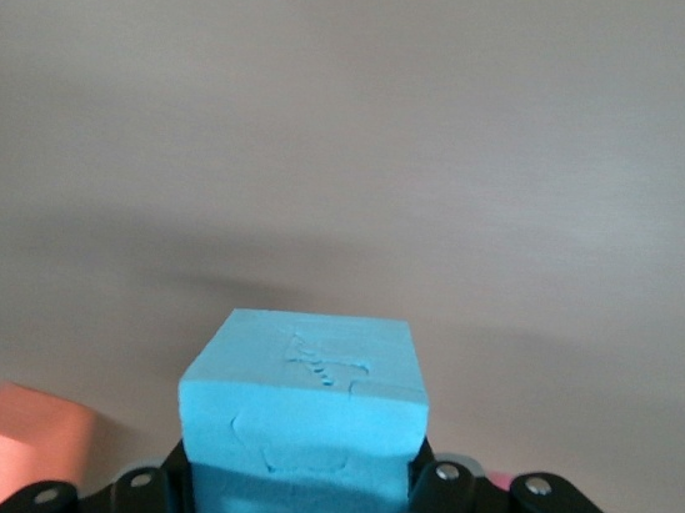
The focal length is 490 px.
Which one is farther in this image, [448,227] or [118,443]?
[118,443]

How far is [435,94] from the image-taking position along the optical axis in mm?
302

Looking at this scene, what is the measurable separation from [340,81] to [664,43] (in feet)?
0.645

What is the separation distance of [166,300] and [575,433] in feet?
0.929

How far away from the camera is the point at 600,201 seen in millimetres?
298

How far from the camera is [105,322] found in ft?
1.100

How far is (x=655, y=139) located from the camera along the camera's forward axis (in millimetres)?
292

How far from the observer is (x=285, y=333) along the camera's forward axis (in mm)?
149

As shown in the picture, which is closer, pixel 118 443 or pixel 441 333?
pixel 441 333

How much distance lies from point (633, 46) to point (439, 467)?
291 mm

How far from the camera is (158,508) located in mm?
99

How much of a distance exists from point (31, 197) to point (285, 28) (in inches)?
8.29

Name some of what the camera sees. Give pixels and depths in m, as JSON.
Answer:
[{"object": "light blue cube", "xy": [303, 426], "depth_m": 0.116}]

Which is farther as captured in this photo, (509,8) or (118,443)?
(118,443)

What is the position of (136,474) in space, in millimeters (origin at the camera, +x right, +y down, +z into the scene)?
(-48, 51, 113)

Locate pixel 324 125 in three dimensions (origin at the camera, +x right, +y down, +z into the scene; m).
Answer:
(-0.012, -0.085, 0.310)

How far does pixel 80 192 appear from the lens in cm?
32.9

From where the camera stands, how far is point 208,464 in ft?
0.396
